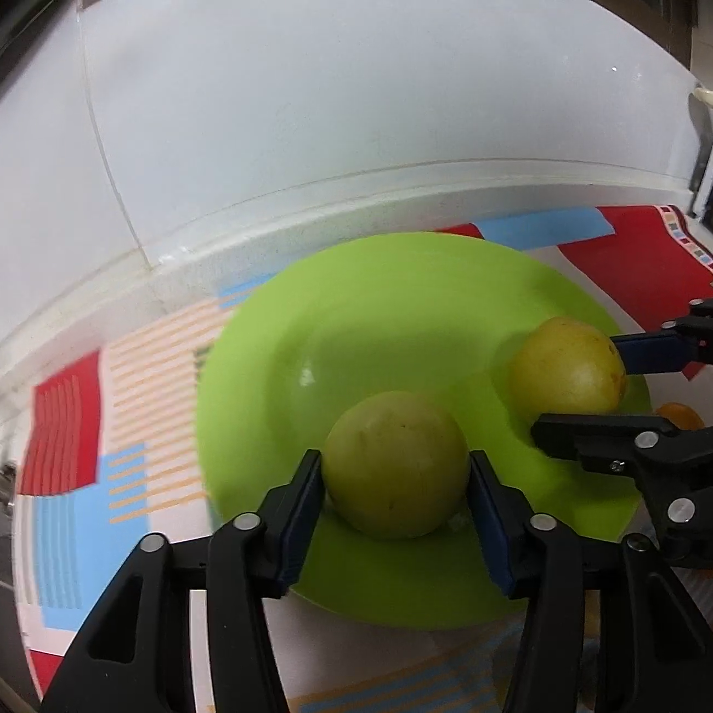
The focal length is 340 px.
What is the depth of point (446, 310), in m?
0.183
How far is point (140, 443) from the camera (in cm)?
14.5
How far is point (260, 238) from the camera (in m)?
0.194
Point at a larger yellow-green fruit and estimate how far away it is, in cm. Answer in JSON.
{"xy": [397, 454], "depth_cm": 9.2}
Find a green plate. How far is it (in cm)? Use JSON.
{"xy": [430, 313], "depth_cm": 18.2}
